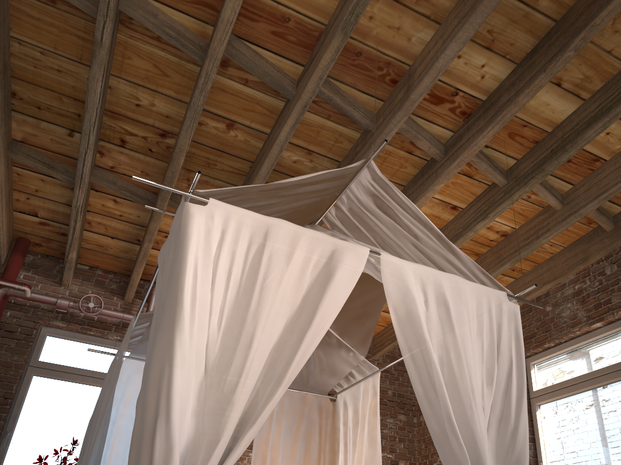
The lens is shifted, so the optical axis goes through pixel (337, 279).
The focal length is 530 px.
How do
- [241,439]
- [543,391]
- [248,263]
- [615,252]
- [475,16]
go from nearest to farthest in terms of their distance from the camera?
[241,439] < [248,263] < [475,16] < [615,252] < [543,391]

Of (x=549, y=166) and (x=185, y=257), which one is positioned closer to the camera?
(x=185, y=257)

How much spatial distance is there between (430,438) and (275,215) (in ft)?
13.6

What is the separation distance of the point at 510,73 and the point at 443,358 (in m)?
1.97

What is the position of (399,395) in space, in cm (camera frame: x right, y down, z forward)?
(77, 143, 652)

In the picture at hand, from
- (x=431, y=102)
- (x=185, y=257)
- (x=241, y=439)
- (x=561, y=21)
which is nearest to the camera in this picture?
(x=241, y=439)

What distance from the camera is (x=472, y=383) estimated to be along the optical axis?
2.46 metres

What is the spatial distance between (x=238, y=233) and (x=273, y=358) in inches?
21.7

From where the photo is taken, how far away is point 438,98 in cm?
357

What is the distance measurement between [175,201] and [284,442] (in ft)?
7.10

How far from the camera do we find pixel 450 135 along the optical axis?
12.6 feet

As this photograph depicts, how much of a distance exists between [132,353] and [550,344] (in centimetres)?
361

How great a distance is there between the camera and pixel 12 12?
313cm

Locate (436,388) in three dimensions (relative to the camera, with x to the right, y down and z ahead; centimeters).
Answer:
(44, 49, 238)

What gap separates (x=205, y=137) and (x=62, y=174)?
1214mm

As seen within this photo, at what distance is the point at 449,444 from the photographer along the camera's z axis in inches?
92.0

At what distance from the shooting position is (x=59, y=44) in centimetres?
330

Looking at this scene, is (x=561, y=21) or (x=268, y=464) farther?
(x=268, y=464)

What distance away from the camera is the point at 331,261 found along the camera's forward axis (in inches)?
94.8

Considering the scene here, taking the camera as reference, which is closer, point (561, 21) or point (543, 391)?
point (561, 21)

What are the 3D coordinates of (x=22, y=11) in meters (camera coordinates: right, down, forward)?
(-1.84, -1.56, 3.12)

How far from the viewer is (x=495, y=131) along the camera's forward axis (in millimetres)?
3458

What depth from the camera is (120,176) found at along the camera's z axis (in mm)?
4303
